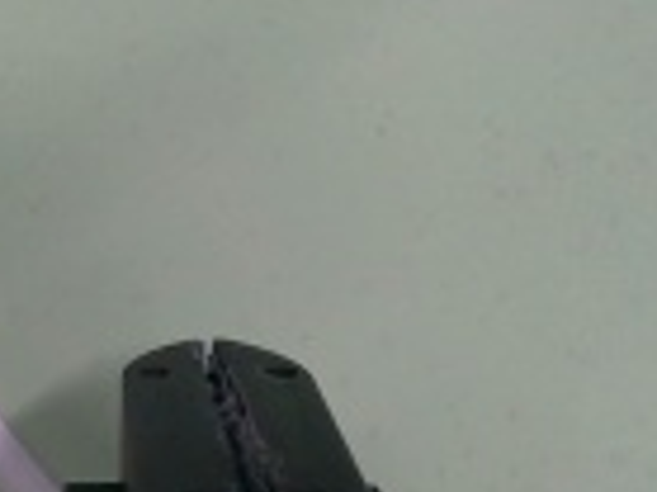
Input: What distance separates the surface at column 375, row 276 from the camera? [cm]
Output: 13.4 centimeters
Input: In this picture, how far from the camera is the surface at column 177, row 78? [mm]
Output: 140 millimeters
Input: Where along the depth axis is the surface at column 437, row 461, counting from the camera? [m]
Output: 0.125 meters
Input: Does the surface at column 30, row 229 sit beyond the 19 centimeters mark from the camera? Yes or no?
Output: No
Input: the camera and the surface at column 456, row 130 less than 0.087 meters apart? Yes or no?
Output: No
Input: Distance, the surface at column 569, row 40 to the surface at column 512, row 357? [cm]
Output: 5.2 centimeters
